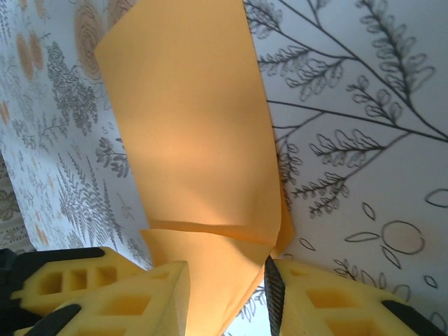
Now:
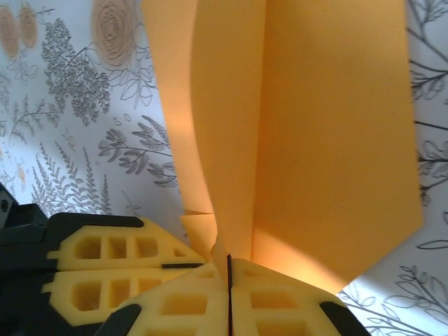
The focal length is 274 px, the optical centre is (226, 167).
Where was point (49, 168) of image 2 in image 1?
[67, 175]
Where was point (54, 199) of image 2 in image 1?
[74, 203]
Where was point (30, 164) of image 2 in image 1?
[54, 172]
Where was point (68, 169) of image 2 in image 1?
[79, 176]
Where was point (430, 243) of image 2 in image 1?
[355, 236]
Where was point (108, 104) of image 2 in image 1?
[96, 115]
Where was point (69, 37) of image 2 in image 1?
[63, 57]
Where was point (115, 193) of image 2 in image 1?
[113, 195]
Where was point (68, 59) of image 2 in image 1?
[65, 77]
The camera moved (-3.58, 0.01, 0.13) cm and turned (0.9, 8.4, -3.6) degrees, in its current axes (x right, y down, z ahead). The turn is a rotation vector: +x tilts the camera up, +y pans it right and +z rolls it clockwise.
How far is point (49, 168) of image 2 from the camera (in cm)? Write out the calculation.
In image 1: (67, 175)
Lens distortion: small
With the camera's turn undone = (67, 175) rotated by (-0.9, -8.4, 3.6) degrees = (7, 168)
Disparity in x = 7 − 49 = -42 px
Pixels from centre = 7 − 226 = -219 px
Depth = (focal length × move right − pixels from centre × move ahead) / disparity = (274 × (-3.58) − (-219) × 0.13) / (-42) = (-980.92 − (-28.47)) / (-42) = -952.45 / (-42) = 22.7 cm
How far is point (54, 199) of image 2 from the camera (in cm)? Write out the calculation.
In image 1: (74, 203)
Lens distortion: small
With the camera's turn undone = (74, 203) rotated by (-0.9, -8.4, 3.6) degrees = (14, 199)
Disparity in x = 14 − 54 = -40 px
Pixels from centre = 14 − 226 = -212 px
Depth = (focal length × move right − pixels from centre × move ahead) / disparity = (274 × (-3.58) − (-212) × 0.13) / (-40) = (-980.92 − (-27.56)) / (-40) = -953.36 / (-40) = 23.8 cm
